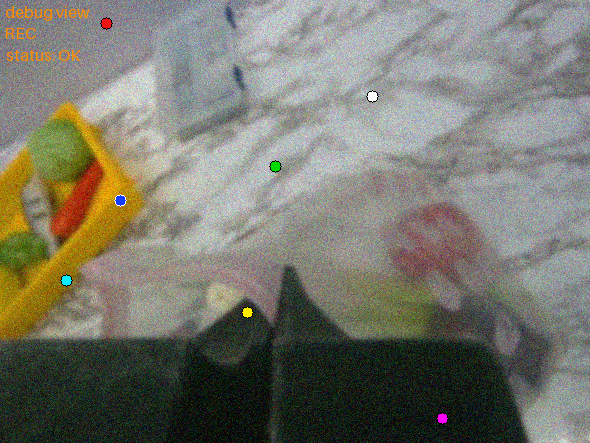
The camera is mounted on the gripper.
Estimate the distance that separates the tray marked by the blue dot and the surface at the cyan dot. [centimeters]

16.3

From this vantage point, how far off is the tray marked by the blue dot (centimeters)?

53.4

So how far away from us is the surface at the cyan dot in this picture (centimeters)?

57.5

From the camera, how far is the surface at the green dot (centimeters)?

50.1

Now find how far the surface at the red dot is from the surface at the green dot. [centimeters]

37.5

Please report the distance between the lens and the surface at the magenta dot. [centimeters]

2.9

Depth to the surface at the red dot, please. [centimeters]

59.6

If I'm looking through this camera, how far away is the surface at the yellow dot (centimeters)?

9.8

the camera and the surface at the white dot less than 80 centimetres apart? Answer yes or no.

Yes.

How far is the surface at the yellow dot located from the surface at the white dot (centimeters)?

43.2

